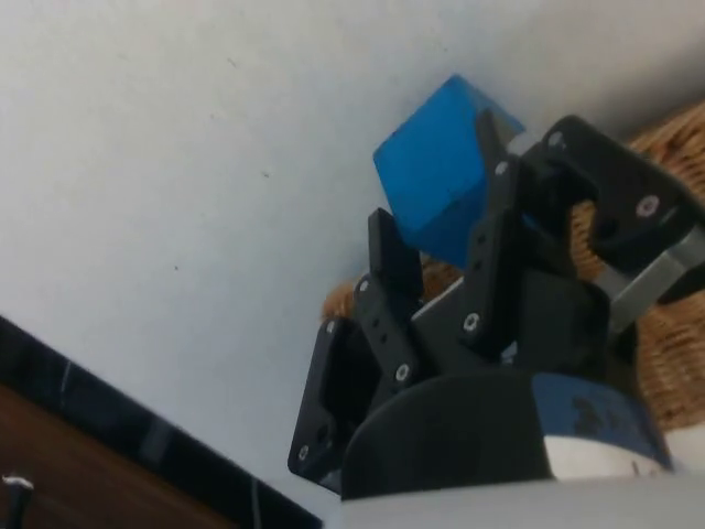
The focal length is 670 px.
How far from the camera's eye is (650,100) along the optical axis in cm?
31.4

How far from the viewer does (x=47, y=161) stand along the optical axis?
405 millimetres

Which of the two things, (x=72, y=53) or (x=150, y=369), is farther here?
(x=150, y=369)

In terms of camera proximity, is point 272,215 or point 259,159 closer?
point 259,159

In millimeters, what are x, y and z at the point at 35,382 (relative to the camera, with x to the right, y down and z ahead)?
(-345, 115, 730)

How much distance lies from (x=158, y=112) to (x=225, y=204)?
67 mm

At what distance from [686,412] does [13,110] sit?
0.420 m

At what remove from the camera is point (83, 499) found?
2.870 ft

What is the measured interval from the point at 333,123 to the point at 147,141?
11.0 cm

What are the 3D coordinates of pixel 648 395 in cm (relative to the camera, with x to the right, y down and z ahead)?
(17.7, 7.1, 40.7)

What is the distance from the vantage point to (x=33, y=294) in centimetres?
50.8

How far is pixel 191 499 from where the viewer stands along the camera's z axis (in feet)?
2.785

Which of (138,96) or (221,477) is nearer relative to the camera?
(138,96)

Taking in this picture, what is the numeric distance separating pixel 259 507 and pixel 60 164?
1.753ft

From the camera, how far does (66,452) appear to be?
78.5 cm

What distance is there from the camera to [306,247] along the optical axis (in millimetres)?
422

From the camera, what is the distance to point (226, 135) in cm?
36.8
